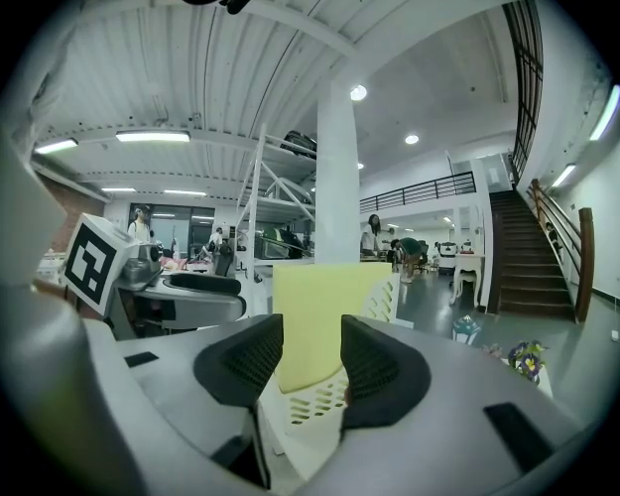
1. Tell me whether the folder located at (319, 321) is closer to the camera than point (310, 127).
yes
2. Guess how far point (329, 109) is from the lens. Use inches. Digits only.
36.8
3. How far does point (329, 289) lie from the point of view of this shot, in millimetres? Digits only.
224
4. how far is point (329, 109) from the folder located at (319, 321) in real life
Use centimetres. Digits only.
142.8
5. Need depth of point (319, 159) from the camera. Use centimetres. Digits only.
103.9
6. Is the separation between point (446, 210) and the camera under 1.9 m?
no
